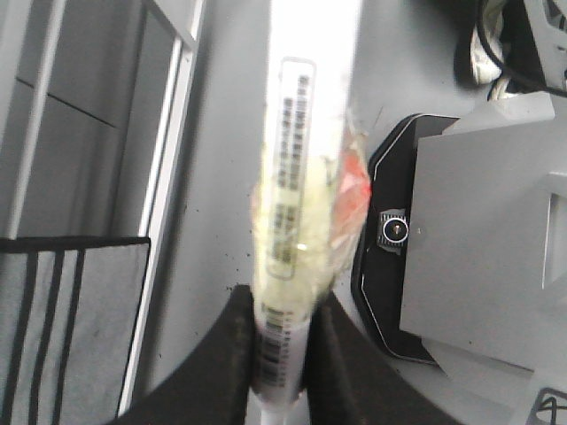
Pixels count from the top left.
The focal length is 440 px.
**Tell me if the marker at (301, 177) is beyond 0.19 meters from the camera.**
No.

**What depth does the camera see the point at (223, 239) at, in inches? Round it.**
It's 41 inches away.

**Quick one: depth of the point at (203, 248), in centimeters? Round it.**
104 centimeters or so.

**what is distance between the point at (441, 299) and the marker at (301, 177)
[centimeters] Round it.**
I get 66 centimeters.

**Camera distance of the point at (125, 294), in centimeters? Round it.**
I'd estimate 58 centimeters.

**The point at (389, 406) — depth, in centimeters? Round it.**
The camera is 7 centimeters from the point at (389, 406).

